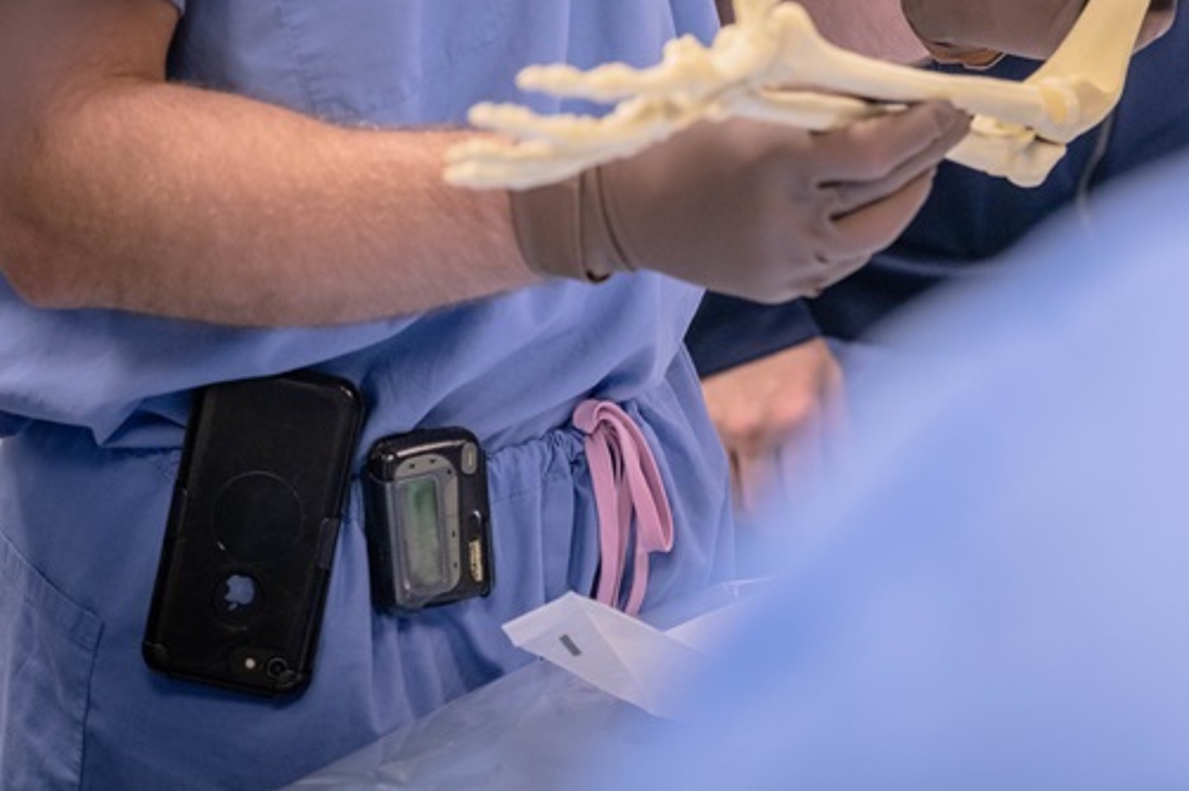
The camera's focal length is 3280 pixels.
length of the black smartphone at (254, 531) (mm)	152
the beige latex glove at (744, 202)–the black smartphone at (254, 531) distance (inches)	13.2
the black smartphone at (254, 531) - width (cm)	8.0
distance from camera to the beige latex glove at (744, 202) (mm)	1368
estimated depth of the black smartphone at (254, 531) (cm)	155.0
